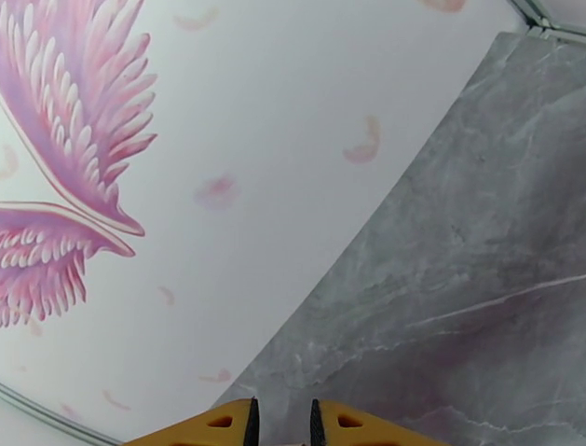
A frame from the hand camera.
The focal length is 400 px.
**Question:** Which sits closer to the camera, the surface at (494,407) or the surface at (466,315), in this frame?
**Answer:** The surface at (494,407).

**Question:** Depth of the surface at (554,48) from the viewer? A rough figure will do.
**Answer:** 33 centimetres.

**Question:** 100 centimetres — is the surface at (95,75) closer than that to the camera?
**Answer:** Yep.

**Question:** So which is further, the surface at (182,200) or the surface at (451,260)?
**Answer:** The surface at (182,200).

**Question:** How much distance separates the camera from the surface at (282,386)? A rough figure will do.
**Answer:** 54 centimetres.

